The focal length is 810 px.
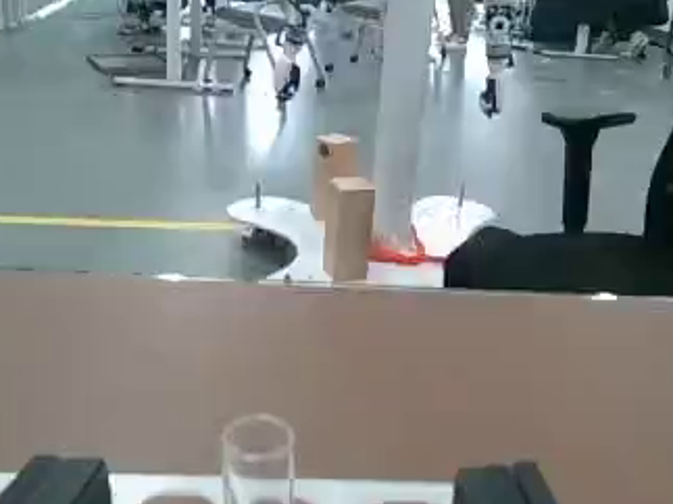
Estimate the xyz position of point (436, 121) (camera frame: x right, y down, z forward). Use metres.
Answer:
(0.533, -0.697, 4.284)

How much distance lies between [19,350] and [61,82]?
13.957 feet

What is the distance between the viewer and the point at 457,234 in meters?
2.411

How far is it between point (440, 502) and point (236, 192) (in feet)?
9.184

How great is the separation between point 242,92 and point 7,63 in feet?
4.864

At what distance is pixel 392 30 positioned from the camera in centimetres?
201.4

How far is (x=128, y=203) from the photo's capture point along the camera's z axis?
282.9cm

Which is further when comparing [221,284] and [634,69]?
[634,69]

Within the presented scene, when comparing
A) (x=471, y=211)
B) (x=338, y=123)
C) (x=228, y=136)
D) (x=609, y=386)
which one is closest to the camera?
(x=609, y=386)

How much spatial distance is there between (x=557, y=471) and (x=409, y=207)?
5.981 feet

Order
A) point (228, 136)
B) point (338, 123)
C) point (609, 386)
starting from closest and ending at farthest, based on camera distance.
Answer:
point (609, 386), point (228, 136), point (338, 123)

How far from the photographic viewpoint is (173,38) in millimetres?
4411

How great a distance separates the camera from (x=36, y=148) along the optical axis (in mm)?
3296

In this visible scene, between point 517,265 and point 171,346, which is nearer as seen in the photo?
point 171,346

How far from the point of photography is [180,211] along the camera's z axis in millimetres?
2780

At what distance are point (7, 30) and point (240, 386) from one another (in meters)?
5.976

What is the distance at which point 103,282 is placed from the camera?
55.1 centimetres

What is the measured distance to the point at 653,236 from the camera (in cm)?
158.3

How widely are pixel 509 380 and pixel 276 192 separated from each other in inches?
101.55

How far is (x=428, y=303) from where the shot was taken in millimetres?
561

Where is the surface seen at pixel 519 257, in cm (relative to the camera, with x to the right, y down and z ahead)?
(33.7, 0.9, 148.4)

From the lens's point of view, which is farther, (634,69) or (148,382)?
(634,69)

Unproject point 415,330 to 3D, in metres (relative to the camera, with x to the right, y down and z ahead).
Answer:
(0.051, 0.050, 0.522)
